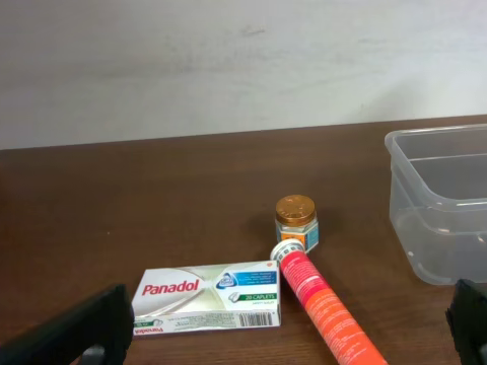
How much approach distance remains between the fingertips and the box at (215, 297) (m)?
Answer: 0.127 metres
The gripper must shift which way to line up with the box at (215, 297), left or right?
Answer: left
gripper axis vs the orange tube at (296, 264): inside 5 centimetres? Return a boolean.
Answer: false
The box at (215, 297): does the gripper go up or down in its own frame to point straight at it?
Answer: down
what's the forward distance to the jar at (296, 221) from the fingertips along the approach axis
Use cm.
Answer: 19.7 centimetres
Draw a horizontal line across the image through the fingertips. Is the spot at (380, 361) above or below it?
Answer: below
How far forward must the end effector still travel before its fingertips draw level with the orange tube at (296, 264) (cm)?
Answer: 15.6 centimetres
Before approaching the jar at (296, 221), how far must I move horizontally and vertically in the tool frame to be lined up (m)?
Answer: right 0.004 metres, then down 0.099 metres
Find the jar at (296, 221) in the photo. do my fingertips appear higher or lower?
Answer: lower
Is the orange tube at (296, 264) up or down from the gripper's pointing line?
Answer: down
